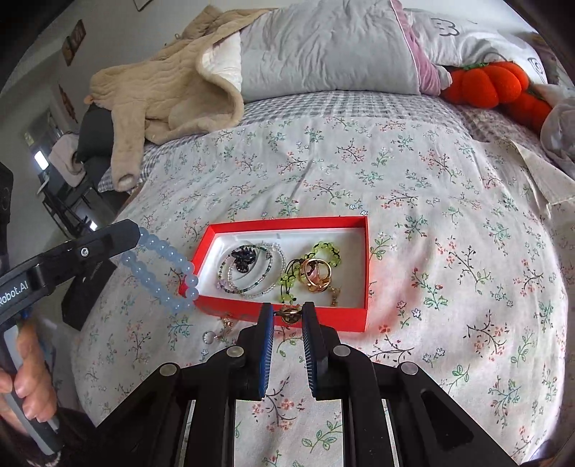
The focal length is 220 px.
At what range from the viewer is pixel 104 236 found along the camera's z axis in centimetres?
9.5

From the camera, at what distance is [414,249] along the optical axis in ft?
0.717

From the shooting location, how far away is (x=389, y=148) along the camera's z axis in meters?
0.329

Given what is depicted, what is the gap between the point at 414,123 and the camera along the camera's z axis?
32.1cm

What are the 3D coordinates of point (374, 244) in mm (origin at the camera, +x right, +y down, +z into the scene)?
(96, -10, 237)

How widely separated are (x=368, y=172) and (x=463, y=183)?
0.168 meters

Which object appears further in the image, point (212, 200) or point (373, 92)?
point (373, 92)

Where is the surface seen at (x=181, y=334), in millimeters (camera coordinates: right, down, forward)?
(-133, 101, 239)

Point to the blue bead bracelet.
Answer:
[162, 269]

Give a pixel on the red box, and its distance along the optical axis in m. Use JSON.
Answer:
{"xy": [354, 320], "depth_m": 0.163}

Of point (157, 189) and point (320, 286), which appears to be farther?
point (157, 189)

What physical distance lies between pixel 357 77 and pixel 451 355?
0.674 metres

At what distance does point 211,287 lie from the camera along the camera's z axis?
22.3 centimetres

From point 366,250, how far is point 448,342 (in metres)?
0.121

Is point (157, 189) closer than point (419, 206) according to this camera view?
No

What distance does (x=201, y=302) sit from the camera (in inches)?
8.09

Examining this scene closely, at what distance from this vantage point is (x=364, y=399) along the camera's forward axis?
0.053m

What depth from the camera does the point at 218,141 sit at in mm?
471

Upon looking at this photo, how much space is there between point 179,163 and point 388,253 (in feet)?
1.919

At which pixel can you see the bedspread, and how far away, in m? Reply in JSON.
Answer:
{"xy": [449, 201], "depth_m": 0.241}
